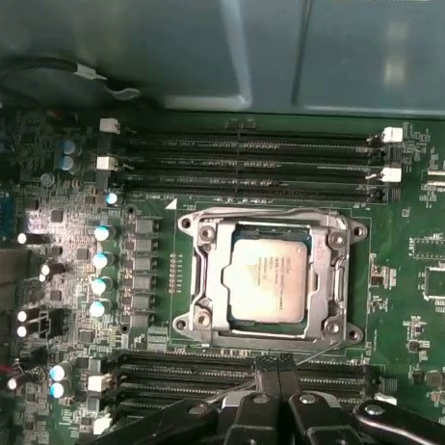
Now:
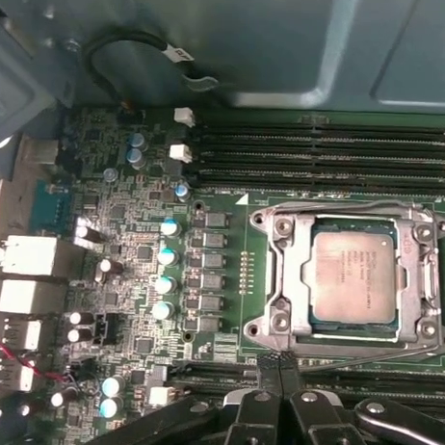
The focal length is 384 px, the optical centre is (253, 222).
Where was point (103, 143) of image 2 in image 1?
[39, 147]
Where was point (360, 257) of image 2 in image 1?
[275, 263]
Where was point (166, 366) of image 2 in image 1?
[101, 358]
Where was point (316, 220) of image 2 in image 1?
[237, 226]
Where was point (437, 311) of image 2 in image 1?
[343, 311]
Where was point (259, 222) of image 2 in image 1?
[187, 226]
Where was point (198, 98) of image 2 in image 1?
[127, 102]
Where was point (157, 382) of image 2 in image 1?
[94, 372]
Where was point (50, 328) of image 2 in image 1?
[3, 323]
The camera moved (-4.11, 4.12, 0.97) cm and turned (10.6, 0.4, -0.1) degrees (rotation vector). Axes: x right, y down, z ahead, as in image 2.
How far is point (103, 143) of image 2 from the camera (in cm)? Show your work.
Match in image 1: (39, 147)
Lens distortion: small
Without the rotation = (39, 147) rotated by (-10.6, -0.4, 0.1) degrees = (40, 218)
Shift in y = 218 − 143 = 75 px
Pixels from centre = 218 − 222 = -4 px
Depth = (focal length × move down − pixels from centre × move ahead) ÷ shift = (384 × 4.12 − (-4) × 0.97) ÷ 75 = (1582.08 − (-3.88)) ÷ 75 = 1585.96 ÷ 75 = 21.1 cm
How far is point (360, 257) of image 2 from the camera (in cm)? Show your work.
Match in image 1: (275, 263)
Lens distortion: small
Without the rotation = (275, 263) rotated by (-10.6, -0.4, 0.1) degrees = (273, 337)
Shift in x = 273 − 360 = -87 px
Pixels from centre = 273 − 253 = 20 px
Depth = (focal length × move right − pixels from centre × move ahead) ÷ shift = (384 × (-4.11) − 20 × 0.97) ÷ (-87) = (-1578.24 − 19.4) ÷ (-87) = -1597.64 ÷ (-87) = 18.4 cm
